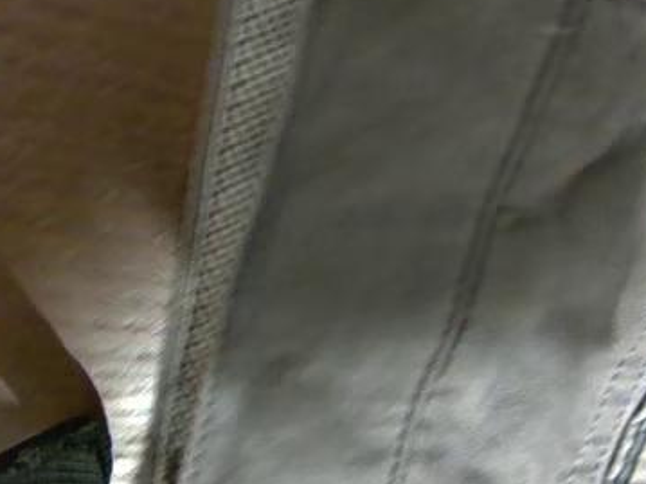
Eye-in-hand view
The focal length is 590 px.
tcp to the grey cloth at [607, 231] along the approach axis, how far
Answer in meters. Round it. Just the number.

0.03

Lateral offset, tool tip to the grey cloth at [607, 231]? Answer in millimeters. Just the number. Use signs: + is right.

44

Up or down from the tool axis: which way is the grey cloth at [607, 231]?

up

